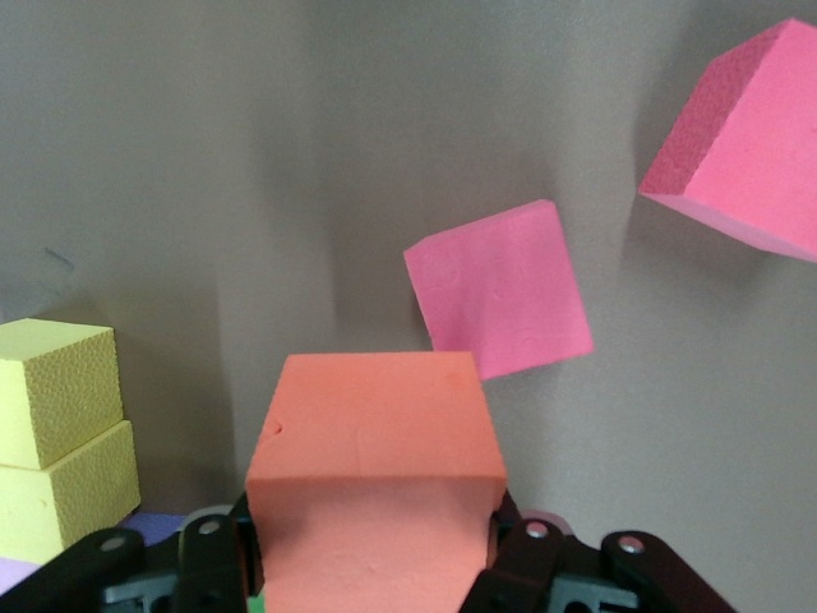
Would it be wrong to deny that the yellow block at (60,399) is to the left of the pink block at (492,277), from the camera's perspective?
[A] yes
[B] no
[A] yes
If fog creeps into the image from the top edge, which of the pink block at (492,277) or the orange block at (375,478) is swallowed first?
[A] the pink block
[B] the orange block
[A] the pink block
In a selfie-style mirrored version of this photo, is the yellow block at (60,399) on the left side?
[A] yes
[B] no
[B] no
